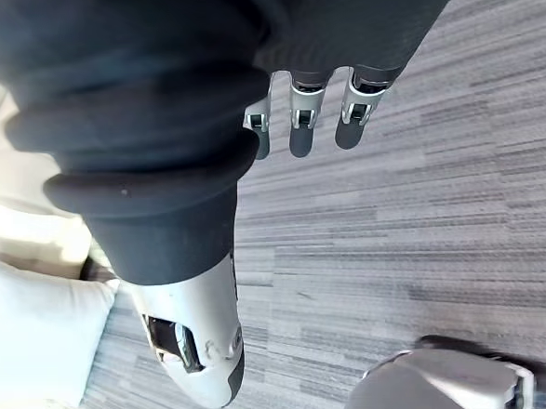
Of point (395,72) and point (356,309), the camera is farther from point (356,309).
Of point (242,371) and point (418,102), nearest the camera position is point (242,371).
The actual distance between point (395,72) and point (359,100) is close to 3.9 cm.
Of point (79,334) and point (337,172), the one with the larger depth is point (79,334).
From the look of it, point (359,100) is 14.9 cm from the camera.
